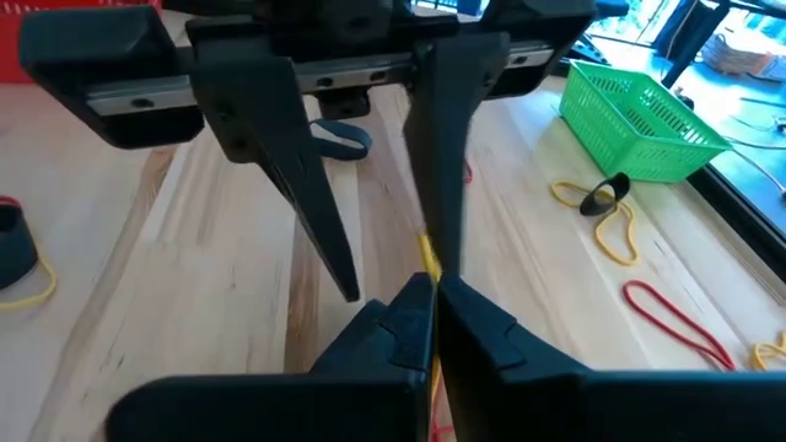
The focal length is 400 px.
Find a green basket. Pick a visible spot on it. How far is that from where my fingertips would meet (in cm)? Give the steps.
Where the fingertips would meet: at (439, 289), depth ≈ 10.9 cm
Green basket: at (647, 140), depth ≈ 34.7 cm
Forward = object depth - fingertip depth = 34.7 - 10.9 = 23.8 cm
Right of the fingertips ≈ 20.6 cm
Down from the fingertips ≈ -8.9 cm
Total distance = √(forward² + right² + down²) = √(23.8² + 20.6² + (-8.9)²) = 32.7 cm
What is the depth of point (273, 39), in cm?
12.8
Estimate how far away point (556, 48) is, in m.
0.161
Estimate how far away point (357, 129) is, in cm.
32.0
